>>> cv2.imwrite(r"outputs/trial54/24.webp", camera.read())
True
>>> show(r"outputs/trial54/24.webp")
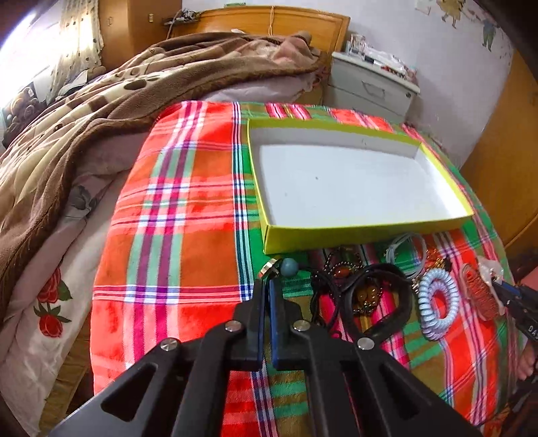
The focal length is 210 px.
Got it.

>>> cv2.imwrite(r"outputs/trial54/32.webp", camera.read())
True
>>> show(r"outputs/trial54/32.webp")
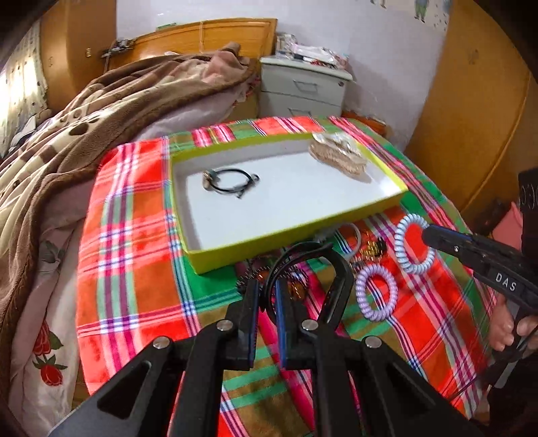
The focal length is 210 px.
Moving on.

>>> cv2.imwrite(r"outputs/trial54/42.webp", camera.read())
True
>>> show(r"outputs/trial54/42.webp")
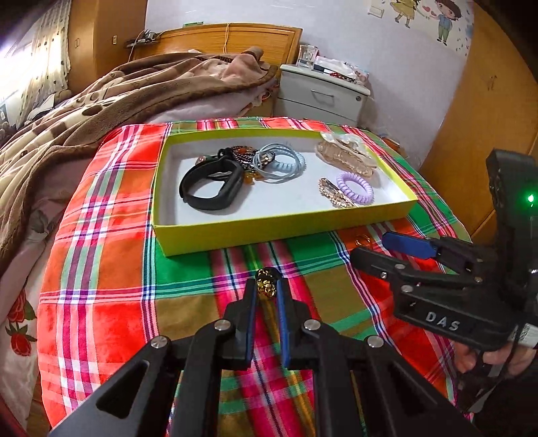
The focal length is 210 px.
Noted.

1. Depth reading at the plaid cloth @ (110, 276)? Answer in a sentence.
The depth is 12.4 cm.
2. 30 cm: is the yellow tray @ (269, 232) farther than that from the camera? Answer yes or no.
no
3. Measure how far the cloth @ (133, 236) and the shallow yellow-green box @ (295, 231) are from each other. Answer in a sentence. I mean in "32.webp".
The distance is about 16.5 cm.
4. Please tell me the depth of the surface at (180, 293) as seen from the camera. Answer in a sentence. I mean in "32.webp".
It's roughly 16.0 cm from the lens.
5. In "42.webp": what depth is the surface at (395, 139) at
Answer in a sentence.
The depth is 108.0 cm.
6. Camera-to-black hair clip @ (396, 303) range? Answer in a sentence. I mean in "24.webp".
It's 13.7 cm away.
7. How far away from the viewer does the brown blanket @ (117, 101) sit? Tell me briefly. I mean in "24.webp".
Looks like 33.6 cm.
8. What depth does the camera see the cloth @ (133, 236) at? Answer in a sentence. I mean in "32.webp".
That's 18.6 cm.
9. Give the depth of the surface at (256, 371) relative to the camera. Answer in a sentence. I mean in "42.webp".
That's 10.6 cm.
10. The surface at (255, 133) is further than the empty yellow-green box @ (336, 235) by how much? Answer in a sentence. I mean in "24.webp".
I'd say 7.8 cm.
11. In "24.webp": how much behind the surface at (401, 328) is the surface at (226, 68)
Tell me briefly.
Something like 29.4 cm.
